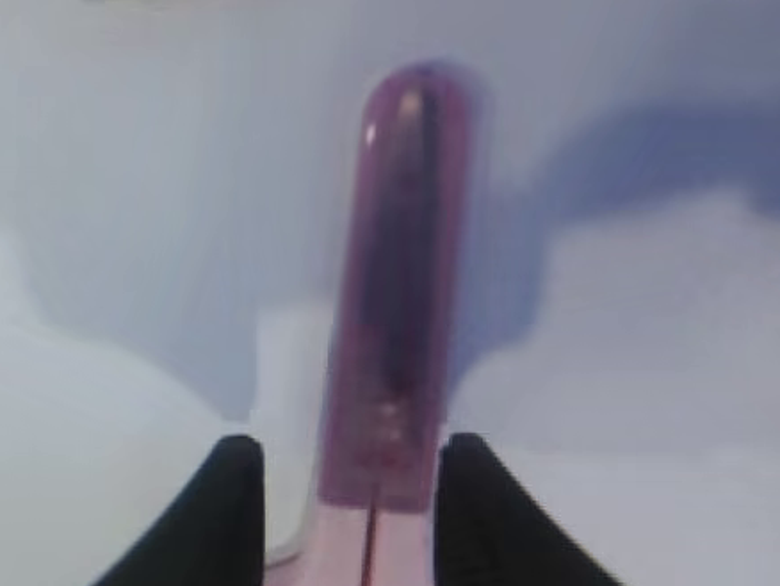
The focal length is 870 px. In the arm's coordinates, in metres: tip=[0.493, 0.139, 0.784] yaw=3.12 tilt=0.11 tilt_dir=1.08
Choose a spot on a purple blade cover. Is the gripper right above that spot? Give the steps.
Purple blade cover: at (396, 260)
Where the gripper would land: (354, 419)
Error right in the picture ≈ 0.005 m
Error up in the picture ≈ 0.027 m
Picture right, in the arm's axes = (cos(yaw), sin(yaw)) = (cos(3.12), sin(3.12)) = (-1.000, 0.022)
Picture up, in the arm's axes = (-sin(yaw), cos(yaw)) = (-0.022, -1.000)
Move = error right * picture right + error up * picture up = 0.005 * (-1.000, 0.022) + 0.027 * (-0.022, -1.000) = (-0.006, -0.027) m
New position = tip + move = (0.493, 0.139) + (-0.006, -0.027) = (0.487, 0.112) m
Distance to move = sqrt((-0.006)^2 + (-0.027)^2) = 0.028 m
Lined up (within 0.02 m)? 0.028 >= 0.02, so no
